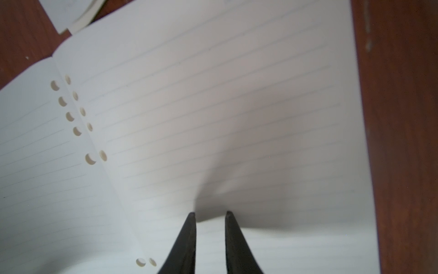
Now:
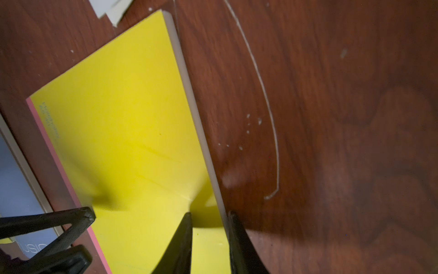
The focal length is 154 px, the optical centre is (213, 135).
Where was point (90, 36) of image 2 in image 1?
[47, 44]
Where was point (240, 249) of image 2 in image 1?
on the gripper
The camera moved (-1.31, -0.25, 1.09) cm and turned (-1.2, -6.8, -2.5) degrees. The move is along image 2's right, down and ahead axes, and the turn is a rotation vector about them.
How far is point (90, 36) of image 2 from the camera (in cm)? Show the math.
In image 1: (47, 44)
Lens distortion: small, but non-square pixels can throw off triangulation
Depth by eye ≈ 9.2 cm
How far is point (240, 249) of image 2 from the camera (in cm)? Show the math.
In image 1: it moves with the camera, so can't triangulate
Depth by eye ≈ 6.6 cm
